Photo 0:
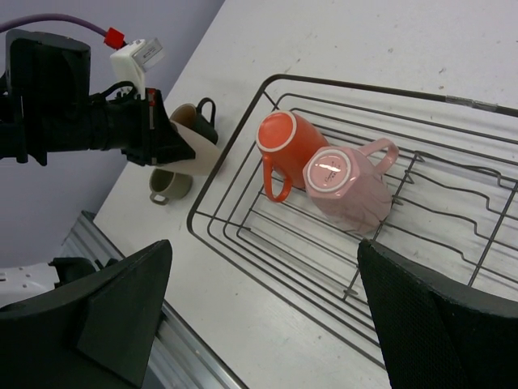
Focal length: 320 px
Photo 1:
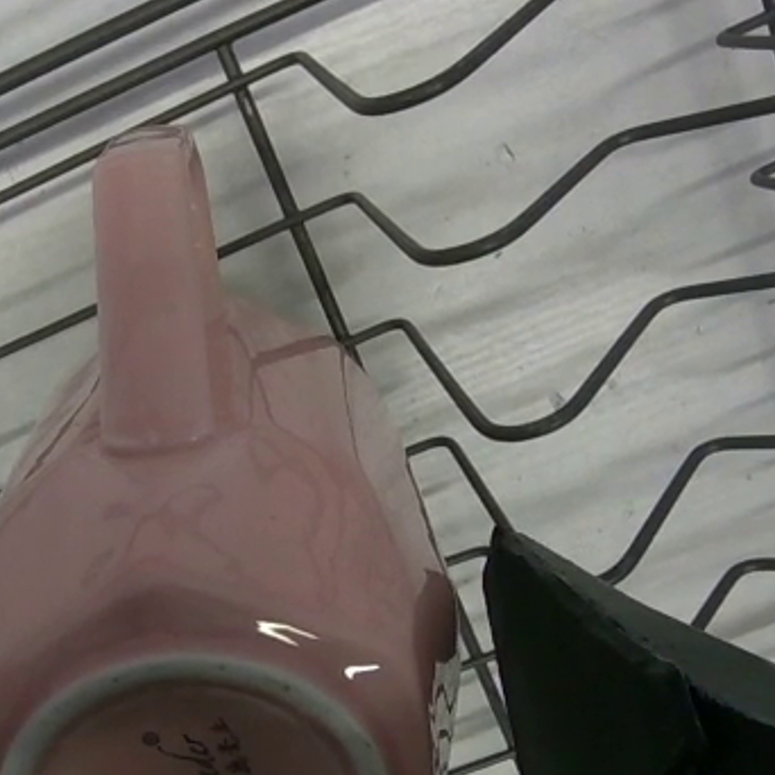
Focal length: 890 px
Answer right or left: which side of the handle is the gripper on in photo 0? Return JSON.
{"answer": "left"}
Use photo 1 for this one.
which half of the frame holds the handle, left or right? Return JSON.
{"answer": "left"}
